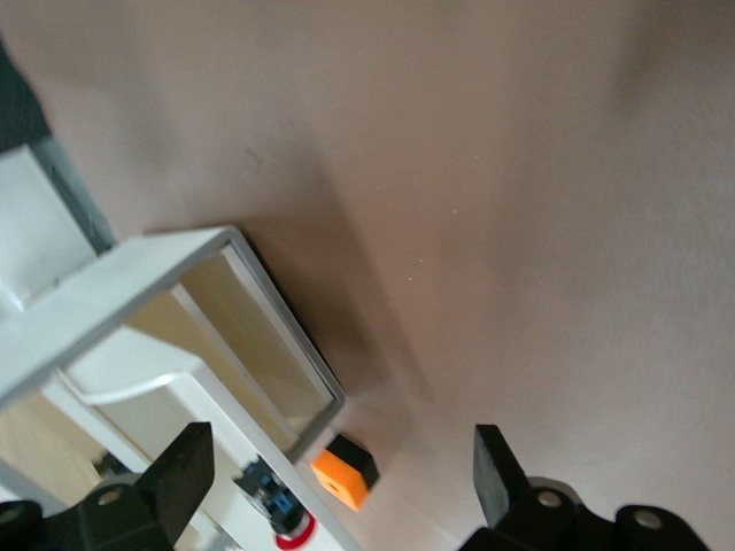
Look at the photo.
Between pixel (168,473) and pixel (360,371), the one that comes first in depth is pixel (168,473).
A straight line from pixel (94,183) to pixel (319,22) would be 61.7 centimetres long.
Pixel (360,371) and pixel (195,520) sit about 24.1 centimetres from each other.
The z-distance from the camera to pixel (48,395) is 37.9 centimetres.
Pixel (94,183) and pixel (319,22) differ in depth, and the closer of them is pixel (319,22).
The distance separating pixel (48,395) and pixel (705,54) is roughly 49.0 centimetres.
